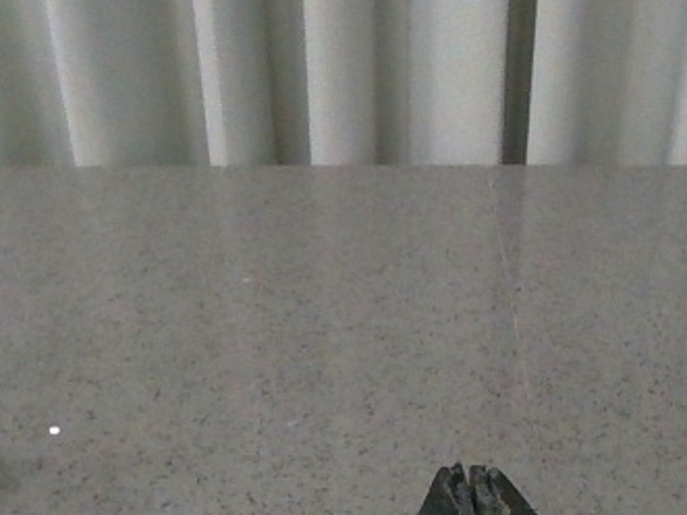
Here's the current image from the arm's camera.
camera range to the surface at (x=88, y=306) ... 18.9 inches
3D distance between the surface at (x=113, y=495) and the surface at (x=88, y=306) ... 6.6 inches
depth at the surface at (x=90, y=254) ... 21.4 inches
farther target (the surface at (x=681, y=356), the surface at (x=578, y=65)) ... the surface at (x=578, y=65)
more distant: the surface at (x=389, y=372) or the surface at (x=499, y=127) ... the surface at (x=499, y=127)
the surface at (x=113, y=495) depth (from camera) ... 13.3 inches
